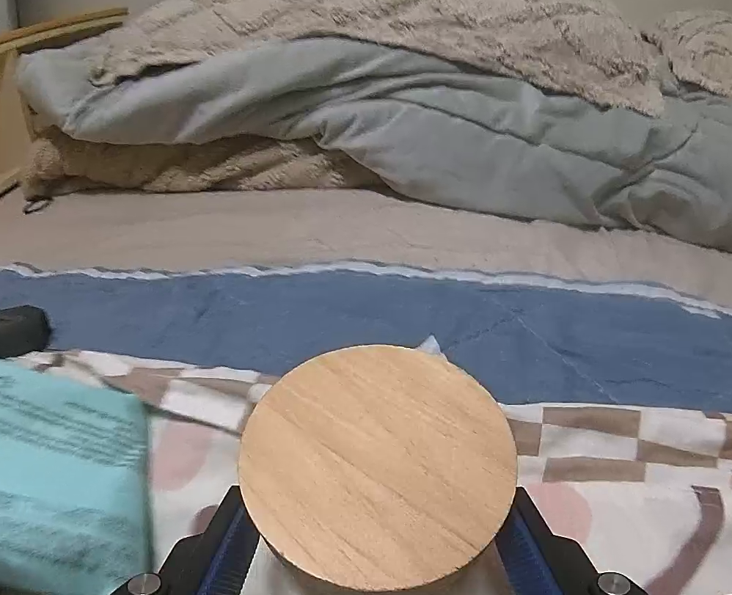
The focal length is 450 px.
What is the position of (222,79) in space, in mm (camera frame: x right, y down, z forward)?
(-146, -231, 417)

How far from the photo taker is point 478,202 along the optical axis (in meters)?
0.382

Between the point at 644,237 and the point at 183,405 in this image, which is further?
the point at 644,237

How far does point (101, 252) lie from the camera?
369 mm

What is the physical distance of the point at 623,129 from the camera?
0.339 meters

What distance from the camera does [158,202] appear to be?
469 millimetres

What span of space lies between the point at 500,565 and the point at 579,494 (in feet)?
0.124

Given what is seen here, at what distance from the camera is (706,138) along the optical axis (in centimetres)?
31.8

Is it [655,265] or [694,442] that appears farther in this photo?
[655,265]

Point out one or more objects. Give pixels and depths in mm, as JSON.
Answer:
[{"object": "pale blue packet", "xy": [1, 462], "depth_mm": 111}, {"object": "wooden lid", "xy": [378, 469], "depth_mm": 95}, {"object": "dark blue cloth", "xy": [449, 322], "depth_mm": 226}, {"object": "bedspread", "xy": [667, 534], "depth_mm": 113}, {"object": "grey-blue quilt", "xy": [449, 132], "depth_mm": 381}]

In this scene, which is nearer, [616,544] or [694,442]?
[616,544]

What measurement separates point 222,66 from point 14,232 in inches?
13.43

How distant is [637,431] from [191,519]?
174 millimetres

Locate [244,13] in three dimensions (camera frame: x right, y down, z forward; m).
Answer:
(-0.142, -0.344, 0.449)

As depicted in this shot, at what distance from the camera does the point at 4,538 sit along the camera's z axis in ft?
0.306

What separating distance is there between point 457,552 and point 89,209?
0.568 metres

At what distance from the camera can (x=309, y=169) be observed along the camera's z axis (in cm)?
44.8

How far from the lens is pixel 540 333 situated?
0.213 meters
